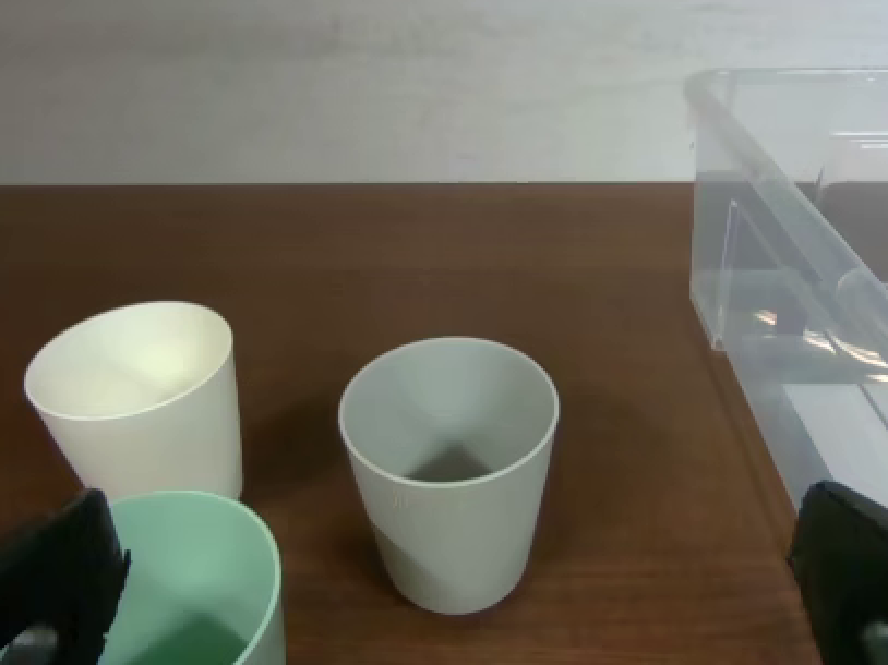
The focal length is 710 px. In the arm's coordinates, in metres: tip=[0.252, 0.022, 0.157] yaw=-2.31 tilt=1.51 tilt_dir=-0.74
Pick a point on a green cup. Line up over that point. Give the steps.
Green cup: at (204, 591)
Going straight down, the gripper lands: below the image
Offset right in the image ≈ -0.090 m
Offset up in the image ≈ 0.085 m
Image right, in the arm's axes = (cos(yaw), sin(yaw)) = (cos(-2.31), sin(-2.31)) = (-0.674, -0.739)
Image up, in the arm's axes = (-sin(yaw), cos(yaw)) = (0.739, -0.674)
Move = offset right × image right + offset up × image up = -0.090 × (-0.674, -0.739) + 0.085 × (0.739, -0.674) = (0.123, 0.009) m
New position = tip + move = (0.252, 0.022) + (0.123, 0.009) = (0.375, 0.031) m
Distance to move = √(0.123² + 0.009²) = 0.123 m
Lined up to begin with (within 0.02 m)? 0.123 ≥ 0.02, so no
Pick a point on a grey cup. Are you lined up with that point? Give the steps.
Grey cup: at (450, 404)
Going straight down, the gripper lands: below the image
Offset right in the image ≈ -0.009 m
Offset up in the image ≈ 0.161 m
Image right, in the arm's axes = (cos(yaw), sin(yaw)) = (cos(-2.31), sin(-2.31)) = (-0.674, -0.739)
Image up, in the arm's axes = (-sin(yaw), cos(yaw)) = (0.739, -0.674)
Move = offset right × image right + offset up × image up = -0.009 × (-0.674, -0.739) + 0.161 × (0.739, -0.674) = (0.125, -0.102) m
New position = tip + move = (0.252, 0.022) + (0.125, -0.102) = (0.377, -0.080) m
Distance to move = √(0.125² + (-0.102)²) = 0.161 m
Lined up (within 0.02 m)? 0.161 ≥ 0.02, so no
